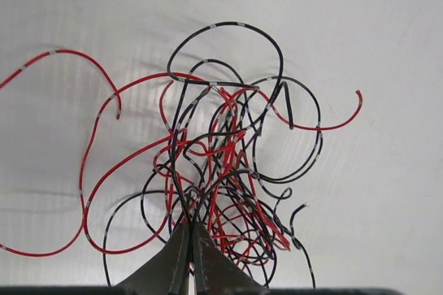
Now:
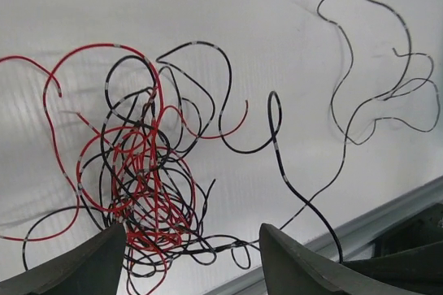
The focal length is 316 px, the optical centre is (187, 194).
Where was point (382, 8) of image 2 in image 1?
out of view
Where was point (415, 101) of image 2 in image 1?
out of view
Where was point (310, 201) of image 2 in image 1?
out of view
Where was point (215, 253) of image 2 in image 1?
out of view
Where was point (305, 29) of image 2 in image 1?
out of view
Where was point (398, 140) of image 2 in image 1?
out of view
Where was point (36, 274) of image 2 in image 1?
on the gripper
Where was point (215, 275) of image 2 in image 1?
out of view
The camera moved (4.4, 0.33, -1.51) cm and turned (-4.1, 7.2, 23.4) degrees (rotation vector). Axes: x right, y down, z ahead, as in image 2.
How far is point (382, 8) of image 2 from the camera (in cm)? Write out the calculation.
Match in image 1: out of view, so can't triangulate
Depth by eye ≈ 32.5 cm
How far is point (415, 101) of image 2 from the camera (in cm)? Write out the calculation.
Match in image 1: out of view, so can't triangulate
Depth by eye ≈ 41.2 cm
